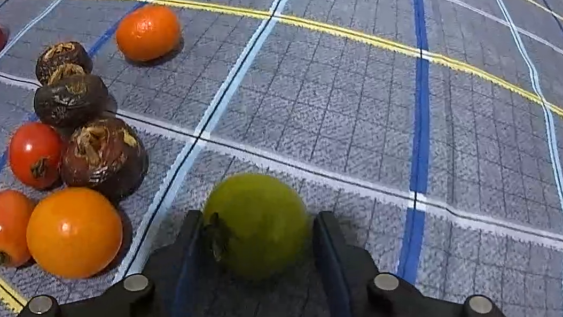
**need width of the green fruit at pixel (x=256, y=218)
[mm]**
31 millimetres

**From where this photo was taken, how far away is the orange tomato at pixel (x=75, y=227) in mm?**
97 millimetres

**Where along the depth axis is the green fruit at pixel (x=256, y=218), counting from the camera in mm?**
96 millimetres

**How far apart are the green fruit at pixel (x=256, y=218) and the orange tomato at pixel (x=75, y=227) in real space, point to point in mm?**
62 millimetres

